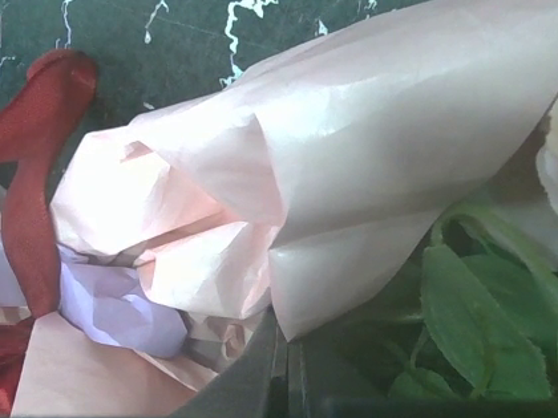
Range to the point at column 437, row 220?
about 94 mm
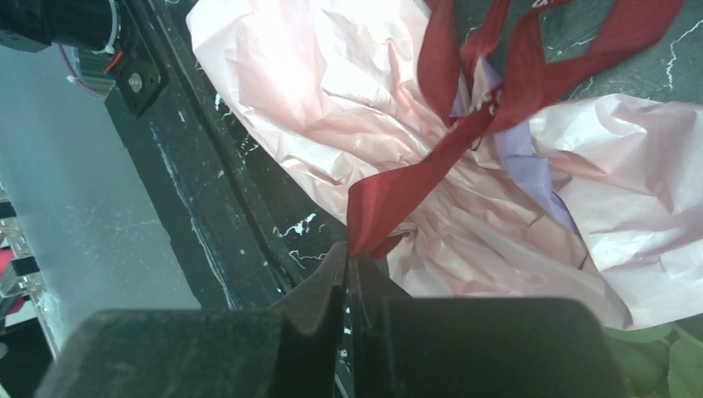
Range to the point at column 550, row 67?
about 184 mm
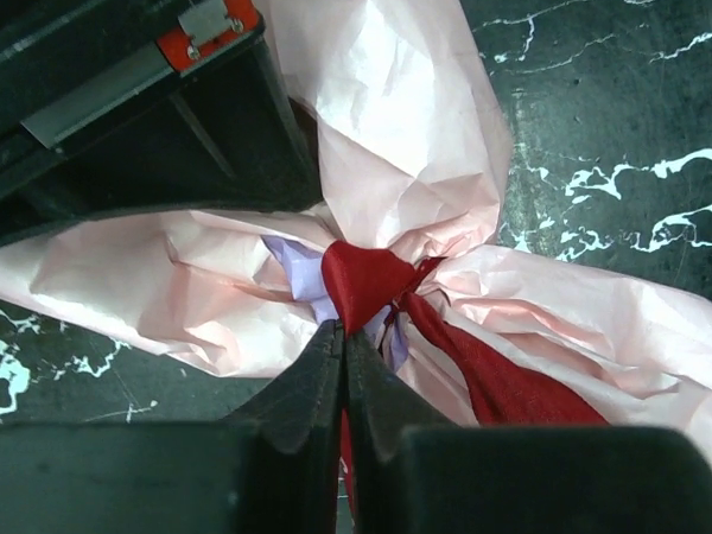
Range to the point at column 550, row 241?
about 185 mm
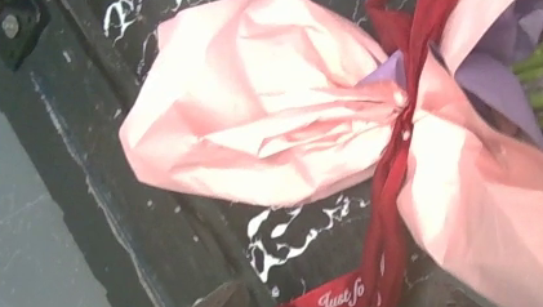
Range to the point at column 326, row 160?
about 279 mm
